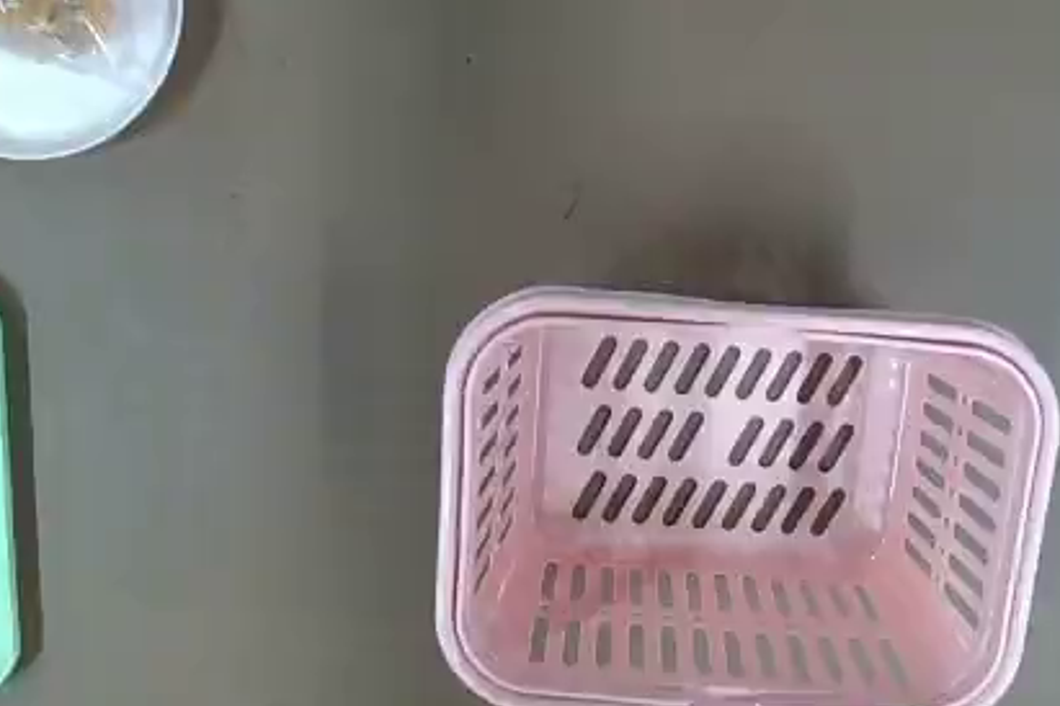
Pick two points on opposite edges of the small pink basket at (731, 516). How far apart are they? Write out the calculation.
Real size ~ 27.5 cm
Edges: (442, 493), (1037, 537)
Apparent size = sqrt((1037 - 442)**2 + (537 - 493)**2) = 597 px
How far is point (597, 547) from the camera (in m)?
0.61
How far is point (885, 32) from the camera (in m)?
0.56
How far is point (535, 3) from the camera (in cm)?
55.1
